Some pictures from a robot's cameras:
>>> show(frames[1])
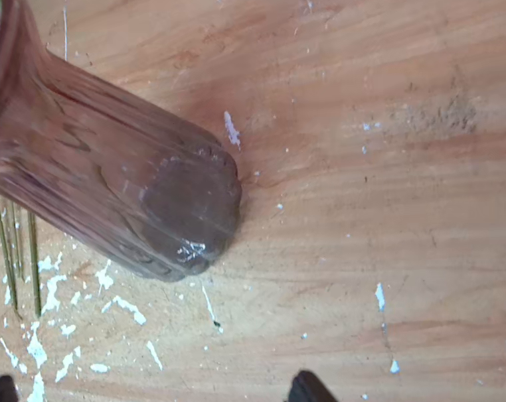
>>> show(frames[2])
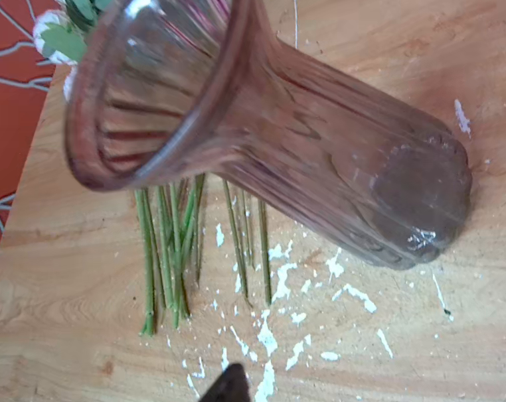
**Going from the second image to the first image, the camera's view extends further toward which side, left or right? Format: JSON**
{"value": "right"}

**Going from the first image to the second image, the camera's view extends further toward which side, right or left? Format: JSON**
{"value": "left"}

